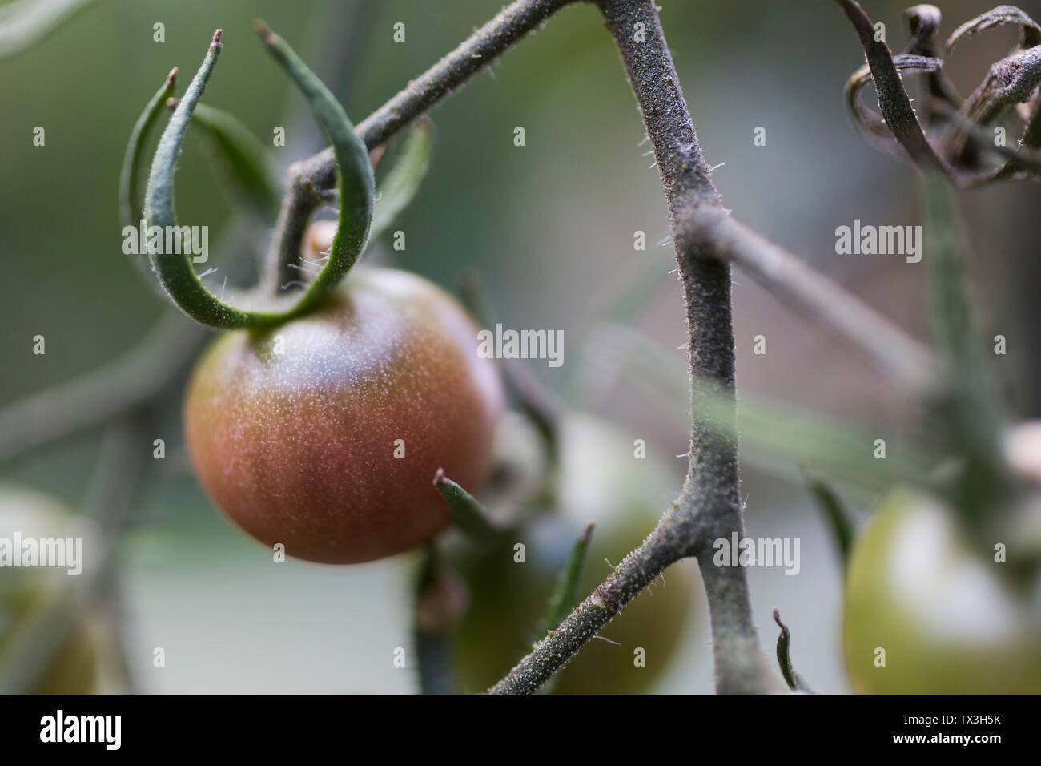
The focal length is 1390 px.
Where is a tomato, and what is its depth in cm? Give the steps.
Location: (347, 420)
Edge pixels: (203, 485), (490, 360)
Size in pixels = sqrt((490 - 203)^2 + (485 - 360)^2) = 313 px
Real size ≈ 2.8 cm
Distance = focal length * real size / size in pixels = 1390 * 2.8 / 313 = 12.4 cm
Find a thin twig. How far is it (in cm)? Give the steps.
Location: (815, 296)
Edge pixels: (688, 211), (934, 380)
Size in pixels = sqrt((934 - 688)^2 + (380 - 211)^2) = 298 px
Real size ≈ 2.3 cm
Distance = focal length * real size / size in pixels = 1390 * 2.3 / 298 = 10.7 cm
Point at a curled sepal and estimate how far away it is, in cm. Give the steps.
Location: (347, 184)
Edge pixels: (201, 322), (318, 80)
Size in pixels = sqrt((318 - 201)^2 + (322 - 80)^2) = 269 px
Real size ≈ 2.2 cm
Distance = focal length * real size / size in pixels = 1390 * 2.2 / 269 = 11.4 cm
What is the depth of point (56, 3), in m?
0.163
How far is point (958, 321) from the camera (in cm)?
14.4
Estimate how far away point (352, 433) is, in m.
0.122
